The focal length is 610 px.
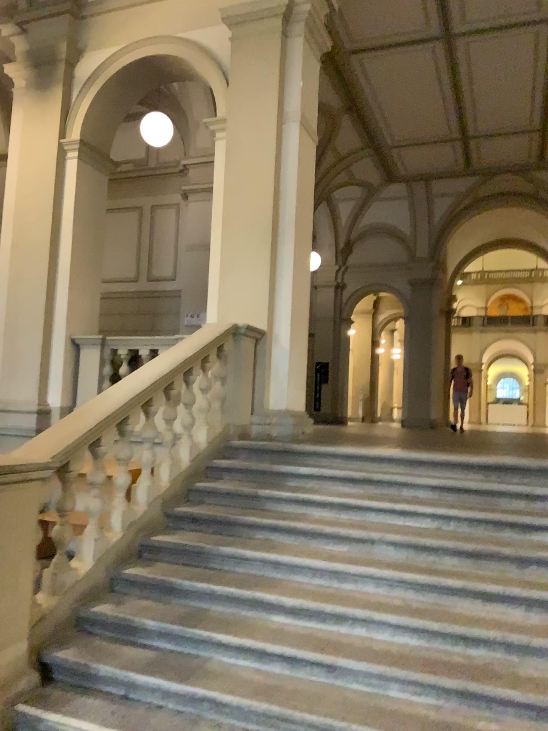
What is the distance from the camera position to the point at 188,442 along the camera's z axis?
4.78 meters

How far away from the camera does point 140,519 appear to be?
4.14m

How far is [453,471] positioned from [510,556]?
1004mm

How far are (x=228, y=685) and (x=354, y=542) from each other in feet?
4.18

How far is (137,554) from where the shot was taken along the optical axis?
12.9ft

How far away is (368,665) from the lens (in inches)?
117

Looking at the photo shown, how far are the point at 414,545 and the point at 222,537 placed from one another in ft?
4.03

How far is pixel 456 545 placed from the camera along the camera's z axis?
3729 millimetres

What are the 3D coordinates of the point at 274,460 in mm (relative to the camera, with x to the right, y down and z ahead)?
(-10, 787, 4996)

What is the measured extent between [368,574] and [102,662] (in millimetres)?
1517

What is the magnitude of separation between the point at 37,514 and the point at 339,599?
5.49 feet

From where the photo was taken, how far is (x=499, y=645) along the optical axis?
9.78ft

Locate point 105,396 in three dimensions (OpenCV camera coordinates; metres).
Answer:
(-1.07, 0.21, 3.87)

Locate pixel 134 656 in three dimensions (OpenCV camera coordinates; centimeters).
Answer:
(-73, 151, 315)

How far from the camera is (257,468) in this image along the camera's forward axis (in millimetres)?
4879

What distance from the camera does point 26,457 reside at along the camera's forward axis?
2.98 metres

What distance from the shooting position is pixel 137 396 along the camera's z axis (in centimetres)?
405

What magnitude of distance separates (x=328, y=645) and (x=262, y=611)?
444 millimetres
